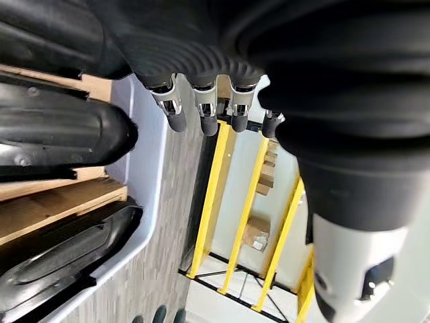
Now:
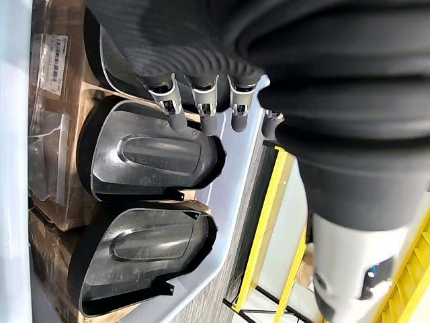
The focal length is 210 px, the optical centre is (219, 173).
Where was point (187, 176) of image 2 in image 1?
[86, 152]
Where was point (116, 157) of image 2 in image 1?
out of view
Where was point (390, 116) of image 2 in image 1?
on the gripper
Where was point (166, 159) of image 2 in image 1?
[50, 134]
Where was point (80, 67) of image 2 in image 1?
out of view
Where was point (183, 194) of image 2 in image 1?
[77, 173]
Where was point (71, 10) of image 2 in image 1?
out of view
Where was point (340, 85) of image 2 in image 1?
on the gripper
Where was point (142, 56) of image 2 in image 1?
on the gripper
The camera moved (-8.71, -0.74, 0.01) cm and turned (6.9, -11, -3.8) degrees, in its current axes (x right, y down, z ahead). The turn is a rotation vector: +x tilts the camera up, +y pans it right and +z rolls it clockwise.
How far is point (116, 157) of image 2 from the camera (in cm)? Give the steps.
Match in image 1: out of view, so can't triangulate
Depth by eye ≈ 27.9 cm
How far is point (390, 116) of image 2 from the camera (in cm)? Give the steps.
Match in image 1: it moves with the camera, so can't triangulate
Depth by eye ≈ 4.4 cm
